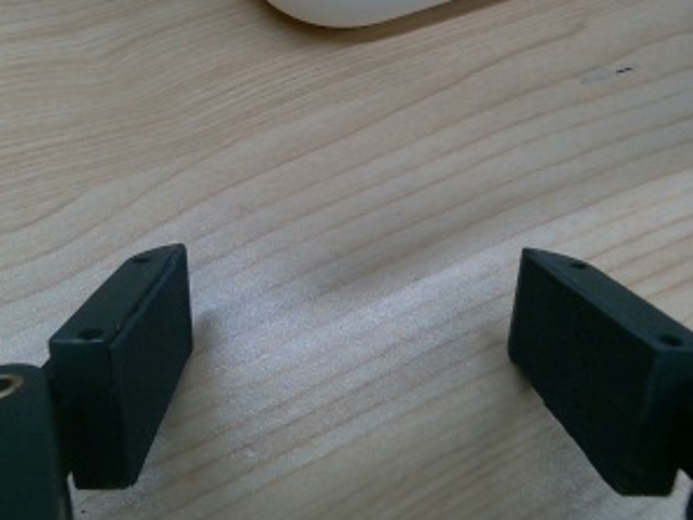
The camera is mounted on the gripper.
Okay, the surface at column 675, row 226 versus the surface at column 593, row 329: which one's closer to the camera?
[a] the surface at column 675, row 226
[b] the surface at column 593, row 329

b

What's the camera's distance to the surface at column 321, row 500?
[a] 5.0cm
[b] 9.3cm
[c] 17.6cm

b

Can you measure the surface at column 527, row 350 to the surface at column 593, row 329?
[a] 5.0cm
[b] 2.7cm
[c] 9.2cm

b

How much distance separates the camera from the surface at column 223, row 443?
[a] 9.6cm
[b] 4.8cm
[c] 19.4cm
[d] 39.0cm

a

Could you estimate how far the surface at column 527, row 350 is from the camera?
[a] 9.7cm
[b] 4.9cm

a

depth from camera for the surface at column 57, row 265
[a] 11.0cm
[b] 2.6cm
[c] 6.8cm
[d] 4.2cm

a

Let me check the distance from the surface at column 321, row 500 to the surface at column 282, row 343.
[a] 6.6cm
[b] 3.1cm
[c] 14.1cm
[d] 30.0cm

b

